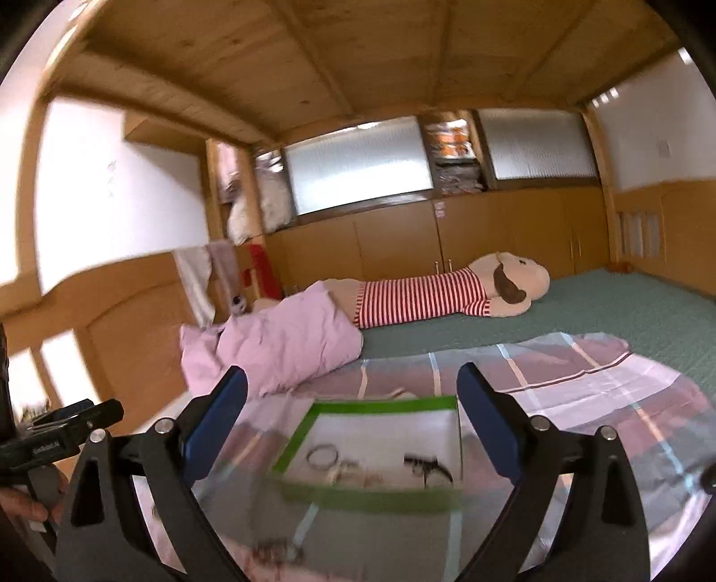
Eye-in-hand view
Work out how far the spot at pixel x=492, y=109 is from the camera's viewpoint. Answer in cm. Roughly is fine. about 105 cm
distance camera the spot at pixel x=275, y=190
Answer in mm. about 1302 mm
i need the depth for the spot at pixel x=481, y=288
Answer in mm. about 971 mm
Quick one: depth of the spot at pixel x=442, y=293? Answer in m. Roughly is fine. about 1.03 m
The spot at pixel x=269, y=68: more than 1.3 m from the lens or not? no
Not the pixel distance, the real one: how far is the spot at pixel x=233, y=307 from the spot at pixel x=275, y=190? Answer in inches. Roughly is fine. about 26 in
